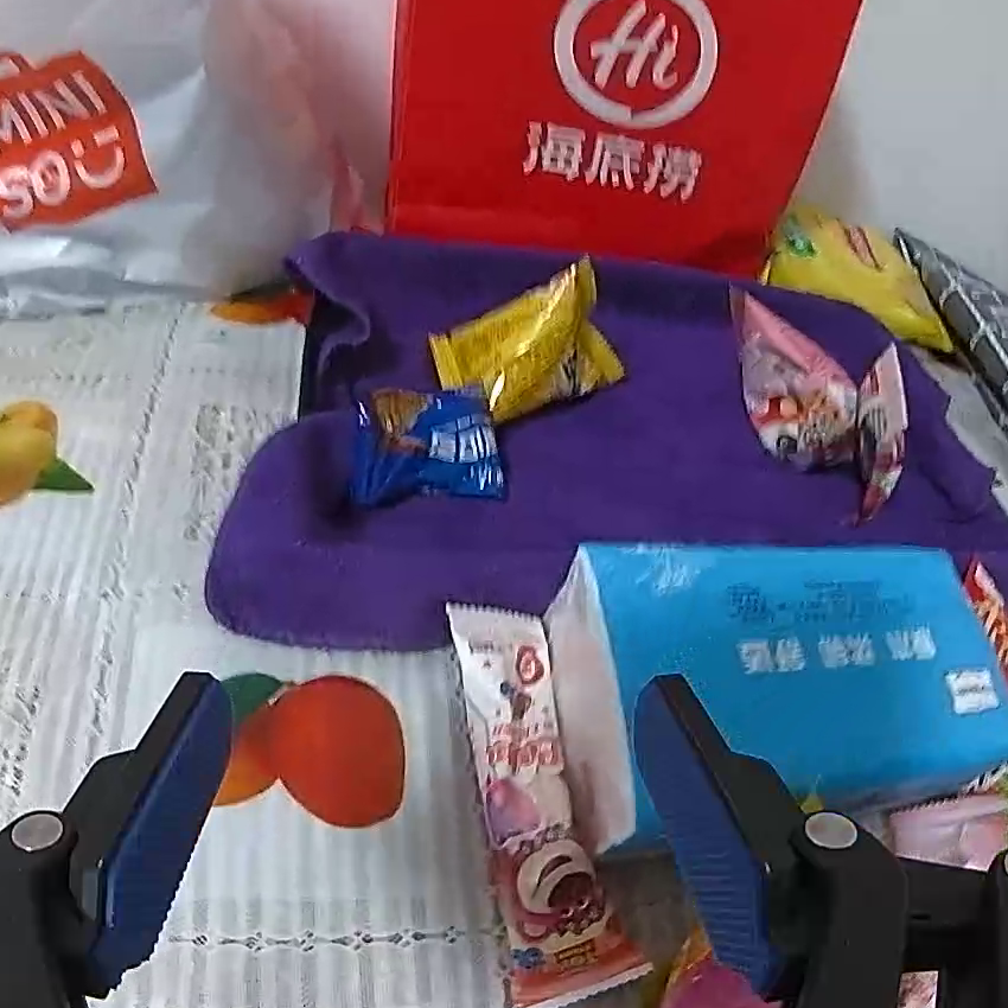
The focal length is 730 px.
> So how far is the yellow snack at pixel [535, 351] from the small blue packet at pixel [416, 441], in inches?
The distance is about 2.7 inches.
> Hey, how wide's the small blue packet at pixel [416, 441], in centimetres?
Close to 4.0 centimetres.
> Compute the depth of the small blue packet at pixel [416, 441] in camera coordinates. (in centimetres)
I'd say 27.4 centimetres.
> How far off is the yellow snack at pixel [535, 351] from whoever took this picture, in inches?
11.8 inches, roughly.
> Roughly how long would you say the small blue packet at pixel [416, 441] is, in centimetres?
About 5.6 centimetres, I think.
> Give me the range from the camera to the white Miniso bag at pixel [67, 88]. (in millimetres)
That's 246 millimetres.
